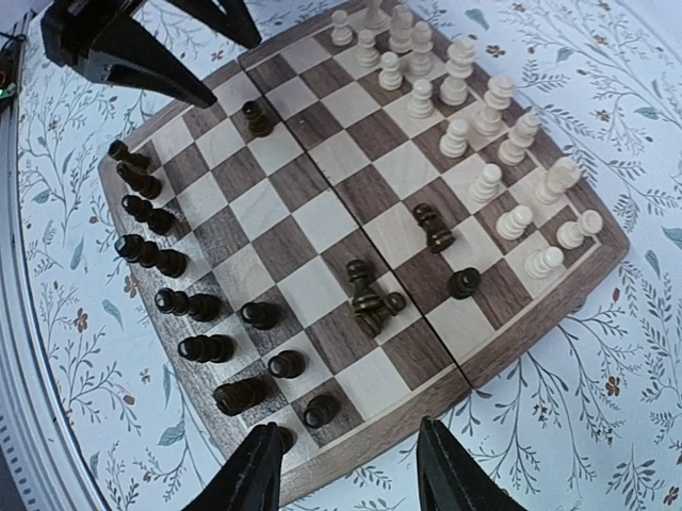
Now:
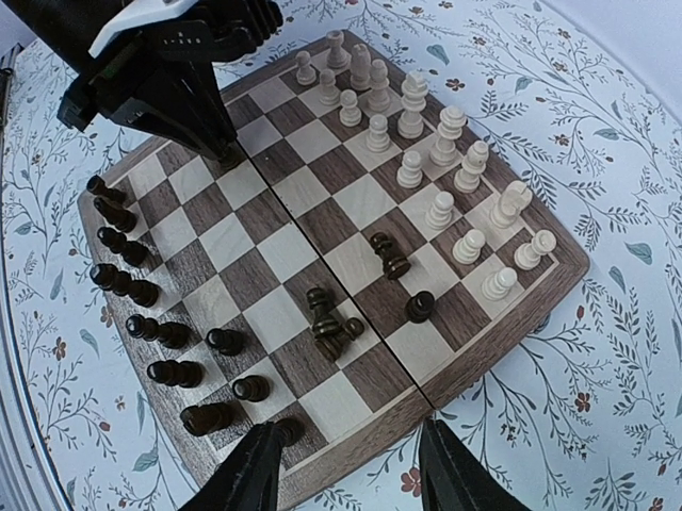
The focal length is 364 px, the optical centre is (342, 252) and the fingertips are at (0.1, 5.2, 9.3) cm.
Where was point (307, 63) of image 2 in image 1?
[343, 22]
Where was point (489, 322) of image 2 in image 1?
[530, 301]
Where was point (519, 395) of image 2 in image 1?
[553, 376]
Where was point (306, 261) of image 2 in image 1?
[345, 231]
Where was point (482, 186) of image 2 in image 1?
[526, 160]
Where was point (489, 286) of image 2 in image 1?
[533, 265]
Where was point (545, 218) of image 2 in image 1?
[587, 196]
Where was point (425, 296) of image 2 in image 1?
[471, 273]
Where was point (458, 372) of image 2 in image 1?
[498, 351]
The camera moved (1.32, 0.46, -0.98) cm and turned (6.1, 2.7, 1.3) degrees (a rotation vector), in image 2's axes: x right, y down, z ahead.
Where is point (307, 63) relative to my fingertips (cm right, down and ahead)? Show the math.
Match in image 1: (343, 22)
Lens distortion: too large to triangulate
Estimated depth ≈ 25.0 cm
Right of the camera ≈ -2.7 cm
Down from the camera ≈ -14.4 cm
From the fingertips = (right, down, depth) - fingertips = (-2.7, -14.4, 25.0) - (0.1, 5.2, 9.3) = (-2.8, -19.6, 15.7) cm
Between the fingers? no
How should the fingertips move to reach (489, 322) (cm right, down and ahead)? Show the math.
Match in image 1: (530, 301)
Lens distortion: too large to triangulate
Estimated depth ≈ 19.7 cm
Right of the camera ≈ 8.5 cm
Down from the camera ≈ 4.0 cm
From the fingertips = (right, down, depth) - fingertips = (8.5, 4.0, 19.7) - (0.1, 5.2, 9.3) = (8.4, -1.2, 10.4) cm
Between the fingers? no
